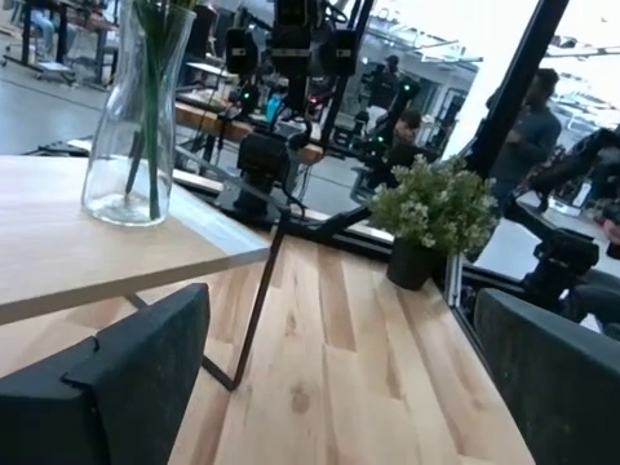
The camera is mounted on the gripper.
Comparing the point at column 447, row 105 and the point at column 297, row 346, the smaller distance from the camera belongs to the point at column 297, row 346.
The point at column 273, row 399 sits 38 cm from the camera.
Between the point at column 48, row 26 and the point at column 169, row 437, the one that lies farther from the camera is the point at column 48, row 26.
